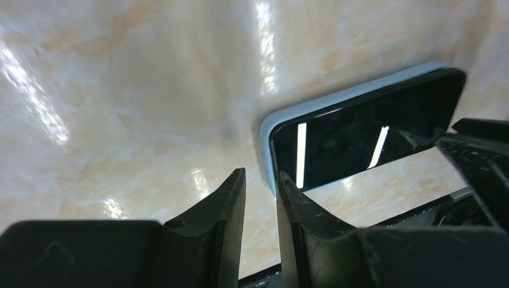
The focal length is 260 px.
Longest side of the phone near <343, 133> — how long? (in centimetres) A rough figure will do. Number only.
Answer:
15
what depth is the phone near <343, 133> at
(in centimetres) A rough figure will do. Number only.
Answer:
18
